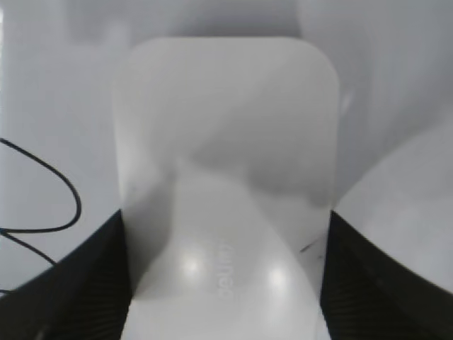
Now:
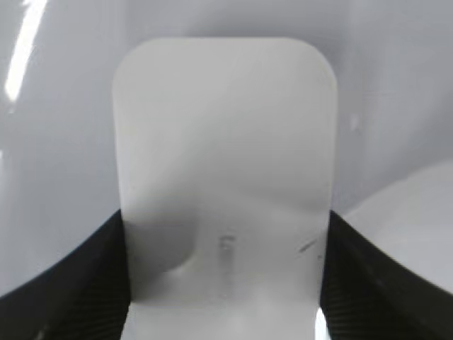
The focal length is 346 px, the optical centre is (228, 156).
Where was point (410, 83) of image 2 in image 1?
[109, 81]
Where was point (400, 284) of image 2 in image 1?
on the gripper
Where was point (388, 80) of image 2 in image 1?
[87, 81]
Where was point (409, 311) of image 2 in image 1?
on the gripper
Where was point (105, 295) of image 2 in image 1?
on the gripper
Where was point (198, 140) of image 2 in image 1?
out of view
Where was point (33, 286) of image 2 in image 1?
on the gripper
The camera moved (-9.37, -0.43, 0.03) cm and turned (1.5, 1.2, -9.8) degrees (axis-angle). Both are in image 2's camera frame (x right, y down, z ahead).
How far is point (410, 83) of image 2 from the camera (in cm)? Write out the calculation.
Match in image 1: (109, 81)
Lens distortion: small
Corrected for the turn = (109, 81) rotated by (-1.5, -1.2, 9.8) degrees = (115, 70)
Shift in x = 115 - 410 = -295 px
Pixels from centre = 115 - 228 = -113 px
Depth = (focal length * move right - pixels from centre * move ahead) / shift = (346 * (-9.37) - (-113) * 0.03) / (-295) = (-3242.02 - (-3.39)) / (-295) = -3238.63 / (-295) = 11.0 cm
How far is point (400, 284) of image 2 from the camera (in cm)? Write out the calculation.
Match in image 1: it moves with the camera, so can't triangulate
Estimated depth ~ 7.3 cm
